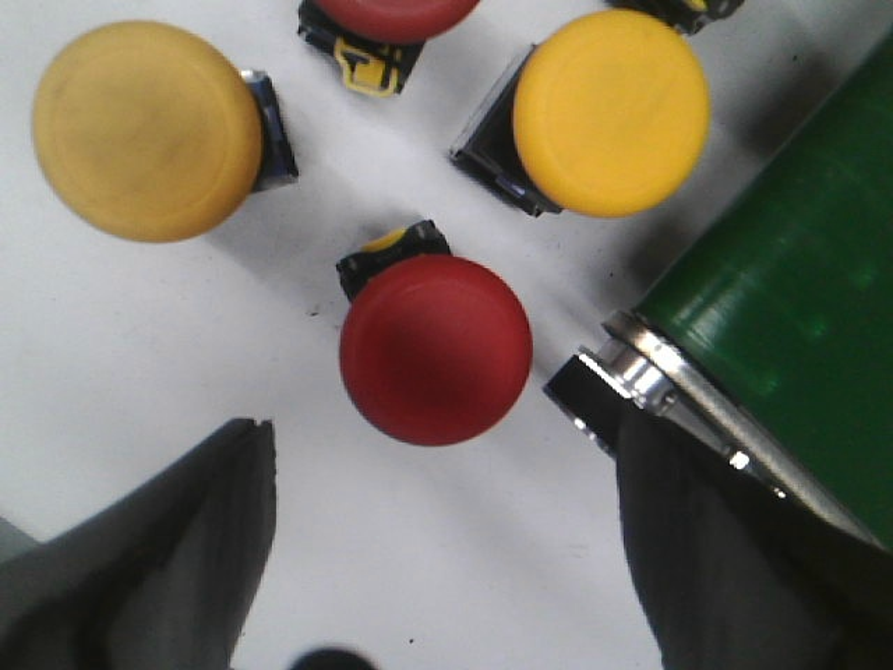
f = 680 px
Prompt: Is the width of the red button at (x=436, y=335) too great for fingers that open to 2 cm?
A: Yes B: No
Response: A

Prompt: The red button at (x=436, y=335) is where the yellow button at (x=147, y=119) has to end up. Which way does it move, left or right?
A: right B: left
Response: A

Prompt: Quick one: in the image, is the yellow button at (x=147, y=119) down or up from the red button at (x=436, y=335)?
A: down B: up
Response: B

